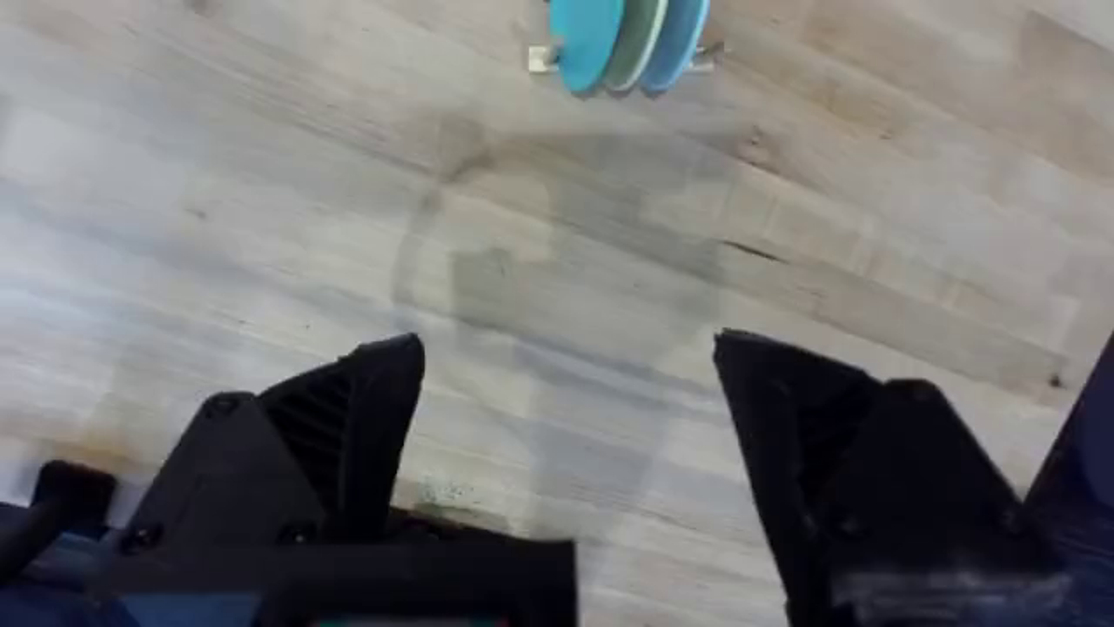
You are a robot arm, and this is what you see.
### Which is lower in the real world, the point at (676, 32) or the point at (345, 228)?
The point at (345, 228)

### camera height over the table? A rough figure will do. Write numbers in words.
Forty-five centimetres

